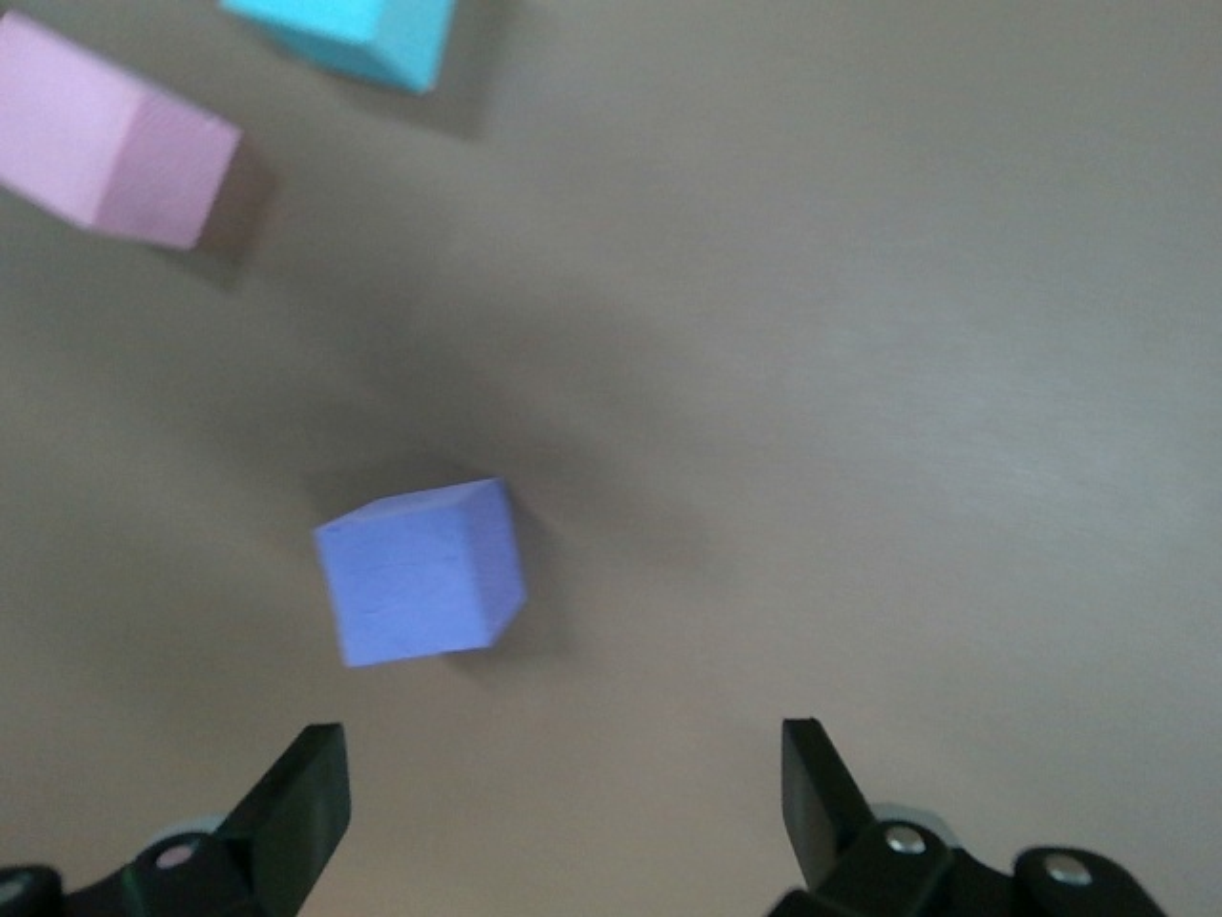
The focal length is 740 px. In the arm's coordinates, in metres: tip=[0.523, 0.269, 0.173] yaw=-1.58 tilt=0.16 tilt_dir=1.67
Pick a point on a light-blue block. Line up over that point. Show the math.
Light-blue block: at (422, 568)
Going straight down, the gripper lands at: (648, 543)
Offset right in the picture ≈ -0.079 m
Offset up in the picture ≈ 0.004 m
Picture right, in the arm's axes = (cos(yaw), sin(yaw)) = (cos(-1.58), sin(-1.58)) = (-0.009, -1.000)
Picture up, in the arm's axes = (-sin(yaw), cos(yaw)) = (1.000, -0.009)
Move = offset right × picture right + offset up × picture up = -0.079 × (-0.009, -1.000) + 0.004 × (1.000, -0.009) = (0.005, 0.079) m
Target = tip + move = (0.523, 0.269) + (0.005, 0.079) = (0.528, 0.348) m
Length of the move = √(0.005² + 0.079²) = 0.079 m
Already lined up (within 0.02 m)? 0.079 ≥ 0.02, so no
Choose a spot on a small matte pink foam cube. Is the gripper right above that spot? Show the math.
Small matte pink foam cube: at (104, 148)
Going straight down, the gripper lands at: (648, 543)
Offset right in the picture ≈ -0.190 m
Offset up in the picture ≈ 0.160 m
Picture right, in the arm's axes = (cos(yaw), sin(yaw)) = (cos(-1.58), sin(-1.58)) = (-0.009, -1.000)
Picture up, in the arm's axes = (-sin(yaw), cos(yaw)) = (1.000, -0.009)
Move = offset right × picture right + offset up × picture up = -0.190 × (-0.009, -1.000) + 0.160 × (1.000, -0.009) = (0.162, 0.189) m
Target = tip + move = (0.523, 0.269) + (0.162, 0.189) = (0.685, 0.458) m
Length of the move = √(0.162² + 0.189²) = 0.249 m
Lined up (within 0.02 m)? 0.249 ≥ 0.02, so no
